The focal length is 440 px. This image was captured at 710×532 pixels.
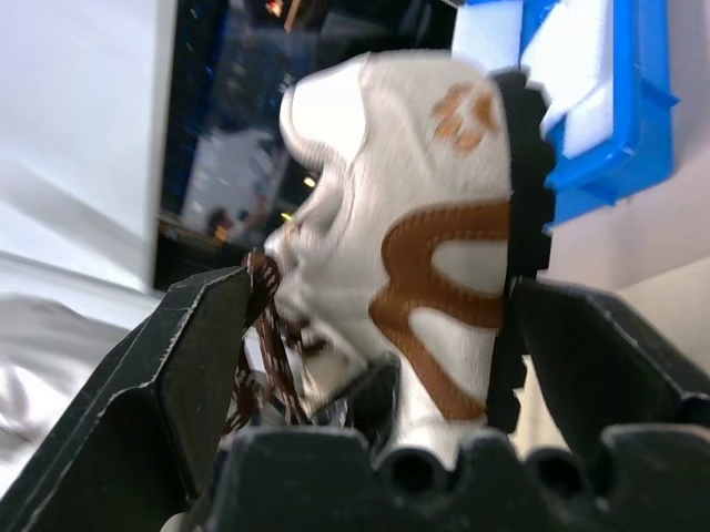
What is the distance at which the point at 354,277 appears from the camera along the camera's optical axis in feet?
0.343

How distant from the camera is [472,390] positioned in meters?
0.100

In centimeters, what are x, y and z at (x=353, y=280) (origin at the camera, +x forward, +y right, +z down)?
(10.5, 0.0, 0.4)

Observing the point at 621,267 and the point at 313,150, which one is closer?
the point at 313,150

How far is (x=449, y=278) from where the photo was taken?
0.327ft

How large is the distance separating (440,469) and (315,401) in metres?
0.067

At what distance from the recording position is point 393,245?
100 millimetres

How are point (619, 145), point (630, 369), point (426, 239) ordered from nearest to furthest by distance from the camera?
point (630, 369)
point (426, 239)
point (619, 145)

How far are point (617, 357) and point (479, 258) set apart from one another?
0.123ft

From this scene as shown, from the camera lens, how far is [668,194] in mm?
273

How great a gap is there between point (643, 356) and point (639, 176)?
262 millimetres

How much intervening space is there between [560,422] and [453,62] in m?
0.083

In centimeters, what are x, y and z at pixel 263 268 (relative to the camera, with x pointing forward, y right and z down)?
(11.5, -2.3, 0.1)

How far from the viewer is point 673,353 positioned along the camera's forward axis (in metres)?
0.065

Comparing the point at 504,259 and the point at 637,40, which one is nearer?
the point at 504,259

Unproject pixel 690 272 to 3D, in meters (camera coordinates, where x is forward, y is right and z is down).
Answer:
(0.248, 0.193, 0.005)

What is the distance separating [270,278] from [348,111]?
4.6 cm

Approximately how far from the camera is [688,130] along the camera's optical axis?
27.1cm

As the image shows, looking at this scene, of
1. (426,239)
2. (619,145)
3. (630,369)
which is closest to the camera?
(630,369)

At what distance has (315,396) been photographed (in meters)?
0.117

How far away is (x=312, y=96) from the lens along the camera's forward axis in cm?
11.0

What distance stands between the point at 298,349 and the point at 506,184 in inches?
2.60

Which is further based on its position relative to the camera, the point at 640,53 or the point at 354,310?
the point at 640,53
